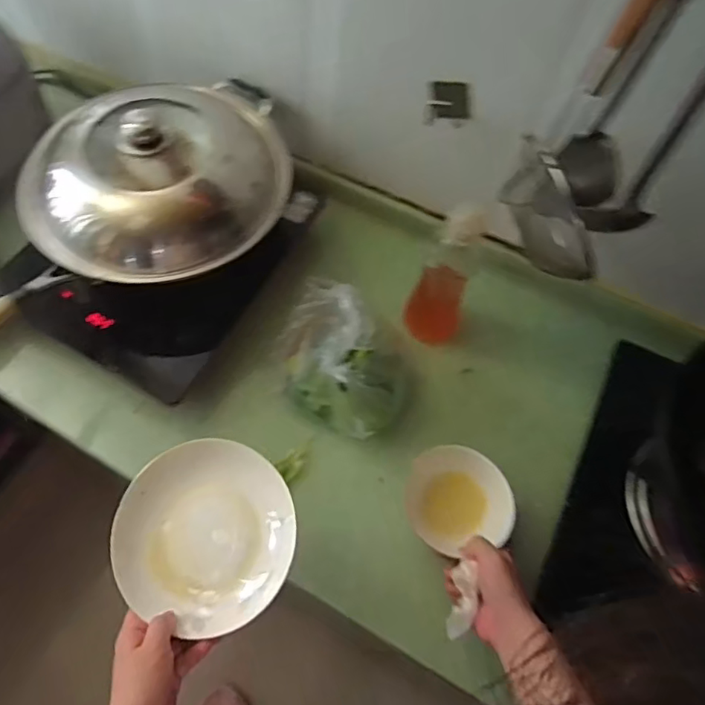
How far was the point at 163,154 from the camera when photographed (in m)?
0.674

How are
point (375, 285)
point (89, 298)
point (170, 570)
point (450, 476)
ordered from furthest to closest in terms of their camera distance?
point (375, 285), point (89, 298), point (450, 476), point (170, 570)

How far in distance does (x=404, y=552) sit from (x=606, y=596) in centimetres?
27.4

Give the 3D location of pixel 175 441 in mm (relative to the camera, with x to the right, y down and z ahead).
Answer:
(-239, 116, 745)

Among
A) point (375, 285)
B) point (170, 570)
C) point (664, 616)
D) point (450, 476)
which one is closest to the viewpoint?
point (170, 570)

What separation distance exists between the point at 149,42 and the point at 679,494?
944mm

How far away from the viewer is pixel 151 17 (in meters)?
0.811

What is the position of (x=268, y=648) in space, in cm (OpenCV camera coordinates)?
(-19.9, 66.4, 132.2)

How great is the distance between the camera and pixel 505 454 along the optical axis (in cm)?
76.8

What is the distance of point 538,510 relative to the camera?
743 mm

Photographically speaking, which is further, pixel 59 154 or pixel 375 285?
pixel 375 285

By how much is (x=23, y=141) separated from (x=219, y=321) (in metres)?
0.412

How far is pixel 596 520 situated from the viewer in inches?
30.68

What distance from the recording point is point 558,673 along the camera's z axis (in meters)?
0.535

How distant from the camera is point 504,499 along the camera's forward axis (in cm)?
63.9

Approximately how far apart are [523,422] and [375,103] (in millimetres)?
460

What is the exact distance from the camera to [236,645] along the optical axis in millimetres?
1304

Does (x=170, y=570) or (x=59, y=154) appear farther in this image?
(x=59, y=154)

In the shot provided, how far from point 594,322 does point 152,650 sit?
0.699 meters

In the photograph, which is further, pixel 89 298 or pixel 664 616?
pixel 89 298

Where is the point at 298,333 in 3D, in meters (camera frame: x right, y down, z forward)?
(-0.074, -0.027, 0.731)

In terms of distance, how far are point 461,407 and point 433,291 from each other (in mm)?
162

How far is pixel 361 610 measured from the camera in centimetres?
70.1
